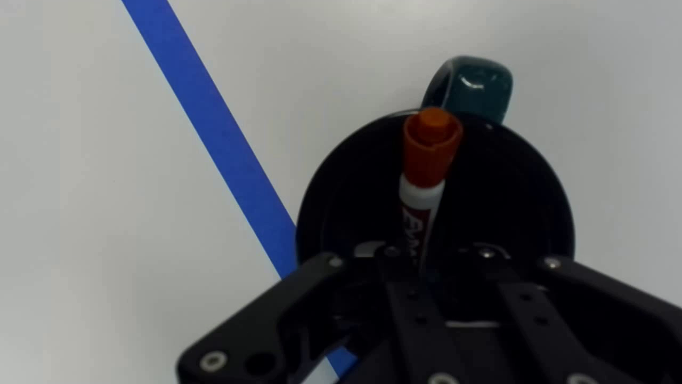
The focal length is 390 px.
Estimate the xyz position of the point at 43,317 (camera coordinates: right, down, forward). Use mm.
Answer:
(-191, 79, 249)

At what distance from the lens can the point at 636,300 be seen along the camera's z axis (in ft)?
0.334

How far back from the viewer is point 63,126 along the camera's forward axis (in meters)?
0.238

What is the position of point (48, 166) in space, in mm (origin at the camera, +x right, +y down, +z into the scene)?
(-181, -17, 240)

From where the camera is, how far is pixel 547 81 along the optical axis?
0.229 metres

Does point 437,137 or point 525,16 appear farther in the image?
point 525,16

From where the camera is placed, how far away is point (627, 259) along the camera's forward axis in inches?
9.29

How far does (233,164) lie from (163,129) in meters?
0.047

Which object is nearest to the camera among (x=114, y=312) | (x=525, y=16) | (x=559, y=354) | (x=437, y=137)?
(x=559, y=354)

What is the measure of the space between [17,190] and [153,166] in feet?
0.284

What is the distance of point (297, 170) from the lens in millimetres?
237

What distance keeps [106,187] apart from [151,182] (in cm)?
2.8

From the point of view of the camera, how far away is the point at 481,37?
0.228m

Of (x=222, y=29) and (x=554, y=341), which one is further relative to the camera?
(x=222, y=29)

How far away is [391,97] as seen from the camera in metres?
0.232

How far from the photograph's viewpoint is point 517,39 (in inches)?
8.98

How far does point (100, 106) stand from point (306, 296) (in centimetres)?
20.7
